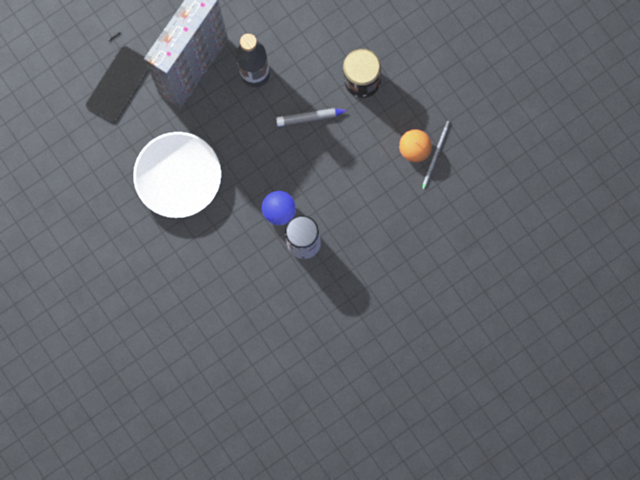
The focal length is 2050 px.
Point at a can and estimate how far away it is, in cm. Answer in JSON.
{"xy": [362, 73], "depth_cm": 405.2}
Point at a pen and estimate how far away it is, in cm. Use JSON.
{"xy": [436, 154], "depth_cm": 412.3}
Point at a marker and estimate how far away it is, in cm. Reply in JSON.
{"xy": [309, 116], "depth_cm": 413.4}
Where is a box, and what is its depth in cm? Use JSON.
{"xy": [186, 49], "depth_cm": 392.6}
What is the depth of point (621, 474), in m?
4.002
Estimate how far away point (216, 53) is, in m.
4.167
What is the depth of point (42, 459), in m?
4.039
